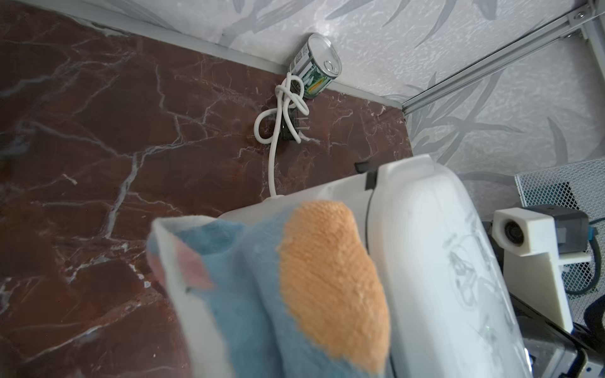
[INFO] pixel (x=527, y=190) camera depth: 0.45 m
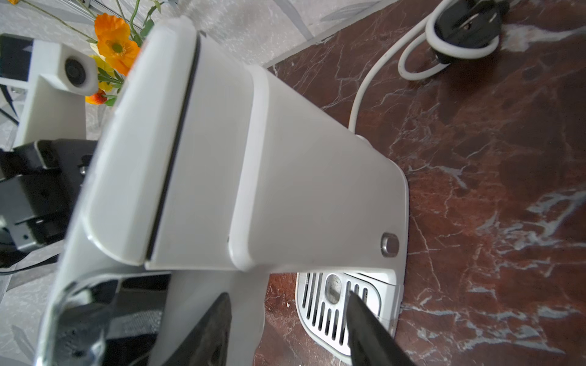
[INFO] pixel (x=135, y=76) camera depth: 0.07 m
